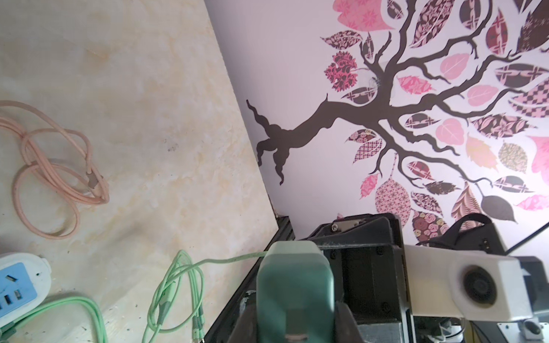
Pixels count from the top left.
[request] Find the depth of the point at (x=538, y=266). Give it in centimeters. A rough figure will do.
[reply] 13
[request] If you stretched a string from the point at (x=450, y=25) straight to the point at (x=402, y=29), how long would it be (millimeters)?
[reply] 95
